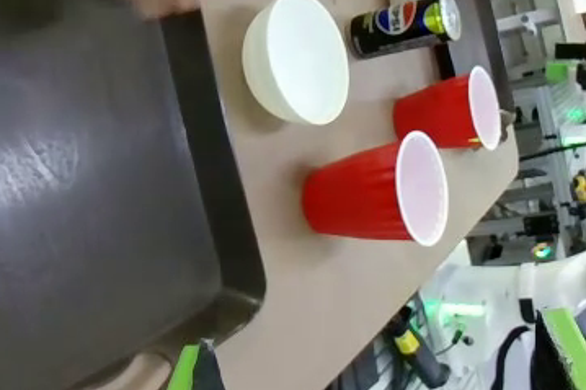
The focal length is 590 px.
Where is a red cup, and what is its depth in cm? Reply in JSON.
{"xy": [386, 193], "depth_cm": 45.6}
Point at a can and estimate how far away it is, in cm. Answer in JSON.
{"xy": [421, 22], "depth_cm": 59.3}
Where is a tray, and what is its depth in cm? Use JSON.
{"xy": [41, 224], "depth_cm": 29.9}
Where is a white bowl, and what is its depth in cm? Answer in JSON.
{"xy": [294, 54], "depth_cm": 47.3}
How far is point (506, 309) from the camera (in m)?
1.117
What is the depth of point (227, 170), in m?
0.411
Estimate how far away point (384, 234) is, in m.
0.477
